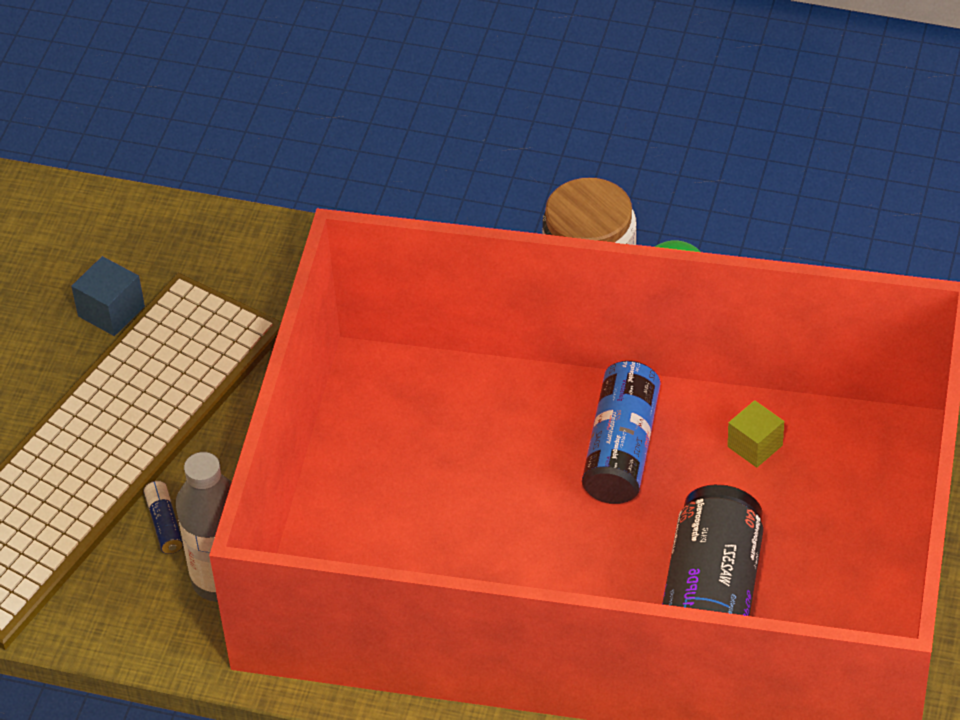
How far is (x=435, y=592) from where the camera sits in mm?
2424

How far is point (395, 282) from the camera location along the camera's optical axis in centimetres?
273.8

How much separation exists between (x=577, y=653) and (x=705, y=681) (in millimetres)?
109

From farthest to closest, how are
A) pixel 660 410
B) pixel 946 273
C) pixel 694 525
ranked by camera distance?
pixel 946 273 → pixel 660 410 → pixel 694 525

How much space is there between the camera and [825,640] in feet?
7.776

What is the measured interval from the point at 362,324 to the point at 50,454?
0.320 meters

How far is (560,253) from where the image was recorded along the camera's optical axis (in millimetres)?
2662

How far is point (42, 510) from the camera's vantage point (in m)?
2.677

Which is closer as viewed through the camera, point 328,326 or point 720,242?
point 328,326

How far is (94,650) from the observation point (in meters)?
2.596

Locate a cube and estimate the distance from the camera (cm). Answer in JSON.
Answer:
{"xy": [108, 296], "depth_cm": 280.3}

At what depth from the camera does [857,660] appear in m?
2.383

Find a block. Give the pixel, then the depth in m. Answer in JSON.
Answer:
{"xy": [755, 434], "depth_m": 2.672}

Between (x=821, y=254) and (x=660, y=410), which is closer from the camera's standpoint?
(x=660, y=410)

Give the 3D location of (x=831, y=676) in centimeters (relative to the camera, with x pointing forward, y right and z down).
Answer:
(240.7, 28.9, 26.0)

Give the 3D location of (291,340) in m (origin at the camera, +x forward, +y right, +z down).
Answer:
(2.605, -0.168, -0.017)

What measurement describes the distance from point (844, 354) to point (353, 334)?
0.471m

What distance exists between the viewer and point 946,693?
2.530 meters

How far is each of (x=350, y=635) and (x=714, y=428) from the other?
43.4 centimetres
